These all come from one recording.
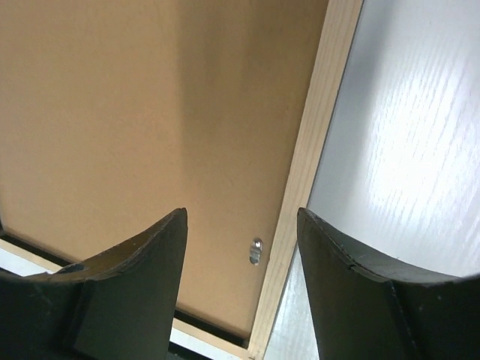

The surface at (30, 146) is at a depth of 0.264 m.
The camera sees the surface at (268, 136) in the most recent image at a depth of 0.183 m.
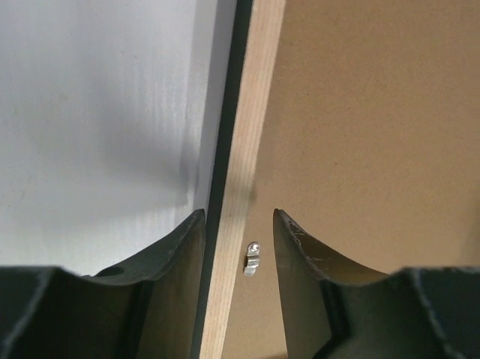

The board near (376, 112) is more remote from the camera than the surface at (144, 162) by 0.043 m.
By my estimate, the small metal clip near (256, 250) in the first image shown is 0.220 m from the camera.
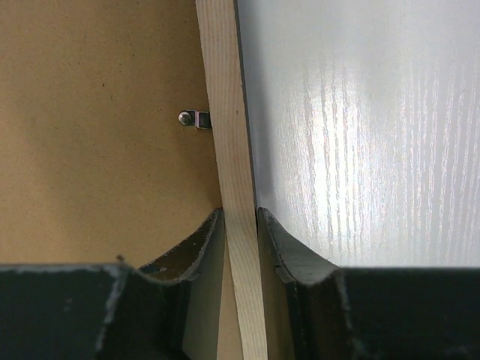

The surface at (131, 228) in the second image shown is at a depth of 0.145 m.
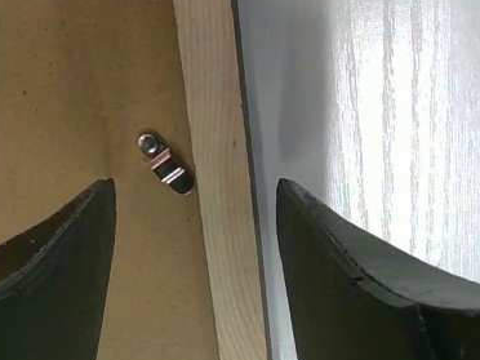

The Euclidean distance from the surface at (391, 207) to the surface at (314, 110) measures 0.039 m.
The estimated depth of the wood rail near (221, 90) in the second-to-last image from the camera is 0.128 m.
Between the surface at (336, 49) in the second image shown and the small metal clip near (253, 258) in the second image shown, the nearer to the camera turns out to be the surface at (336, 49) in the second image shown.
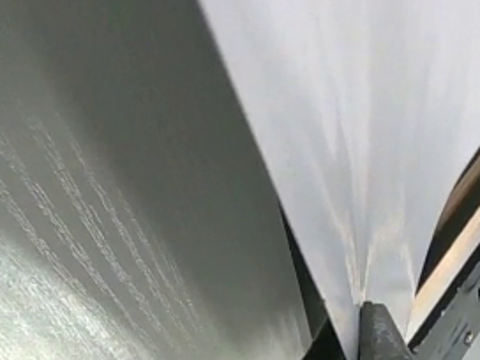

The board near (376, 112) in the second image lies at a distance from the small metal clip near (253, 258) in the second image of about 0.118 m.
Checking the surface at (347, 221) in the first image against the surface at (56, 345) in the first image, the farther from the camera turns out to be the surface at (347, 221) in the first image.
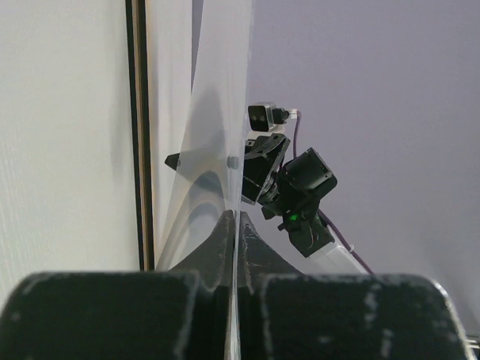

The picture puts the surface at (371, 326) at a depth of 0.031 m.
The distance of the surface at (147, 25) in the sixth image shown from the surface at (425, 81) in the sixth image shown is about 0.691 m.
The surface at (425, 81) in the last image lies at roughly 0.763 m from the camera.
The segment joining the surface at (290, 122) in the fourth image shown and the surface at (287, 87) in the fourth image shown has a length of 0.011 m.
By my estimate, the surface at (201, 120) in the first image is 0.195 m from the camera.
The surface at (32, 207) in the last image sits 0.211 m from the camera.
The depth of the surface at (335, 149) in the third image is 0.150 m.
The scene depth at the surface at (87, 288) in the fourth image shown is 0.110 m.
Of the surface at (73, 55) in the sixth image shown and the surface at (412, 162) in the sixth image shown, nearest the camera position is the surface at (73, 55) in the sixth image shown.
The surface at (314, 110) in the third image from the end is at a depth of 0.153 m.
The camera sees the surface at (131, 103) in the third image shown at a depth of 0.141 m.
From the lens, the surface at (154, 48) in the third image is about 0.133 m away.
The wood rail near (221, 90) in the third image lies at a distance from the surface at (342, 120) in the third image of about 0.062 m.
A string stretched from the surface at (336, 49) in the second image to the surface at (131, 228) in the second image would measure 0.141 m.
